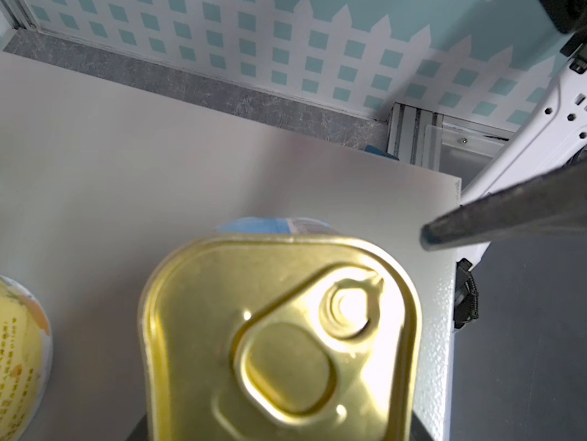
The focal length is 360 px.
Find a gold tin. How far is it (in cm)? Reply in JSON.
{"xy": [280, 321], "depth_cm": 7.0}
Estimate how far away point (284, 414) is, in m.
0.072
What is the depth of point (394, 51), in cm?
57.0
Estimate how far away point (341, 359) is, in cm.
7.2
